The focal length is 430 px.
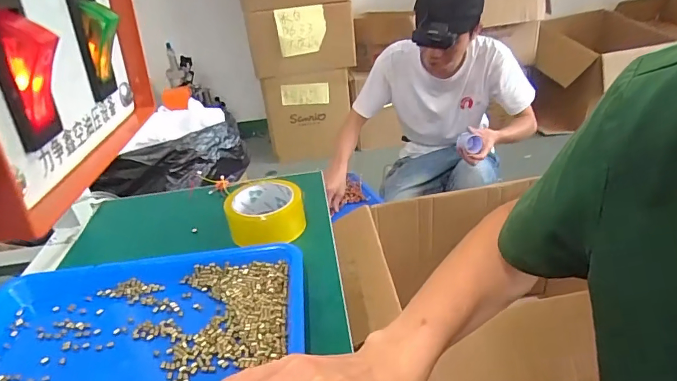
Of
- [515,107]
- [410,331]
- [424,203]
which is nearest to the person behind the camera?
[410,331]

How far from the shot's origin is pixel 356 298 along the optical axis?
2.854 ft

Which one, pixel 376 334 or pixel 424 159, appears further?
pixel 424 159

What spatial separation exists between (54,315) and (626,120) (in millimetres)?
548

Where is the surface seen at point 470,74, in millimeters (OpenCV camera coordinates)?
(380, -333, 1229)

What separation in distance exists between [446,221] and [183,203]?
2.349 ft

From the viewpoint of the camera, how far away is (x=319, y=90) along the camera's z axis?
2.127 meters

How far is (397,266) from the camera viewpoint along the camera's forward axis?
1.155m

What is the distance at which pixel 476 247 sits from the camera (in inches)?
15.89

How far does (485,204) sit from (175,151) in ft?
2.525

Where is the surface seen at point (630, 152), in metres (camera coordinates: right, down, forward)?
(0.163, -0.021, 0.237)

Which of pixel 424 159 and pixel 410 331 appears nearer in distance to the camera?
pixel 410 331

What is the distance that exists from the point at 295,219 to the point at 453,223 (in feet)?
2.320

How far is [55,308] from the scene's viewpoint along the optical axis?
0.481m

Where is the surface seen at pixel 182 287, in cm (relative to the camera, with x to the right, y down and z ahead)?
(-17.4, 10.9, 49.4)

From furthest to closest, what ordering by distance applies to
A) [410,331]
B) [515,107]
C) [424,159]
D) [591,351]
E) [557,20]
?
1. [557,20]
2. [424,159]
3. [515,107]
4. [591,351]
5. [410,331]

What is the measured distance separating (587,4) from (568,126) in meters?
0.560

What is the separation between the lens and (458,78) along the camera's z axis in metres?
1.249

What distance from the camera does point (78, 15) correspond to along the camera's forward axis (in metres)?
0.117

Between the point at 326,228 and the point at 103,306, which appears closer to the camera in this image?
the point at 103,306

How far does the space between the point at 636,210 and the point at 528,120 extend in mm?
1131

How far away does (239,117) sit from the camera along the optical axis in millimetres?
2469

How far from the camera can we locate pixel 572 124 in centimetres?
197.0
